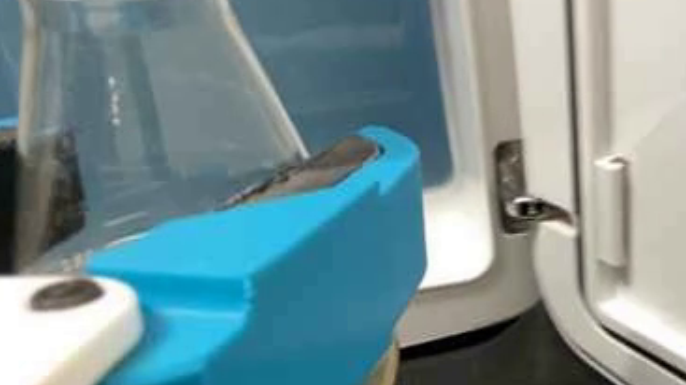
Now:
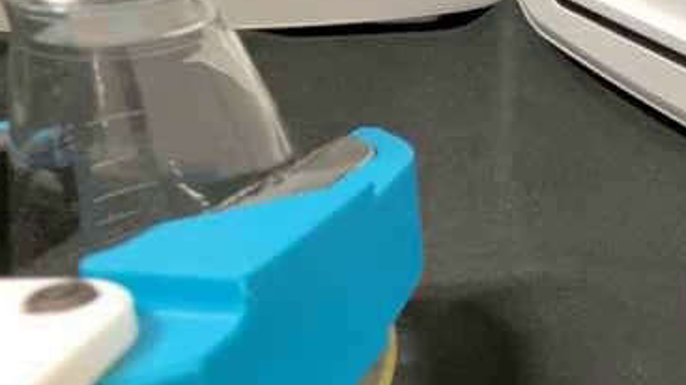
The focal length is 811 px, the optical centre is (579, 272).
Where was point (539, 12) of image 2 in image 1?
[579, 337]
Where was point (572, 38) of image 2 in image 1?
[628, 376]
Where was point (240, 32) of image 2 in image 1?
out of view
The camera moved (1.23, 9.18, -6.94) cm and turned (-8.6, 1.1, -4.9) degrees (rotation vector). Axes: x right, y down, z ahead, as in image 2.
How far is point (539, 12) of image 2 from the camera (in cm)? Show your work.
Match in image 1: (579, 337)
Lens distortion: small
Without the rotation = (579, 337) rotated by (8.6, -1.1, 4.9) degrees = (563, 214)
Parallax in y = 214 - 12 = 202 px
Pixels from centre = 214 - 272 = -58 px
Depth = (focal length * move down - pixels from centre * move ahead) / parallax = (811 * 9.18 - (-58) * (-6.94)) / 202 = (7444.98 - 402.52) / 202 = 7042.46 / 202 = 34.9 cm
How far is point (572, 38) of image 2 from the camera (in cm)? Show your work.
Match in image 1: (628, 376)
Lens distortion: small
Without the rotation = (628, 376) rotated by (8.6, -1.1, 4.9) degrees = (608, 257)
Parallax in y = 257 - 38 = 219 px
Pixels from centre = 257 - 272 = -15 px
Depth = (focal length * move down - pixels from centre * move ahead) / parallax = (811 * 9.18 - (-15) * (-6.94)) / 219 = (7444.98 - 104.1) / 219 = 7340.88 / 219 = 33.5 cm
